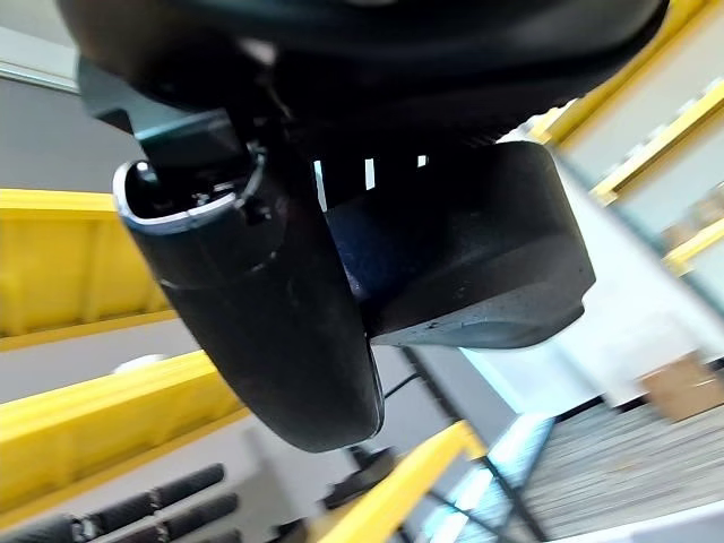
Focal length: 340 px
What depth would a depth sensor at the camera report for the point at 295,335?
=> about 6.7 cm
Give the depth of the point at 238,222 relative to the camera.
=> about 5.3 cm
The point at 295,335 and the point at 238,222: distance?
=> about 2.5 cm
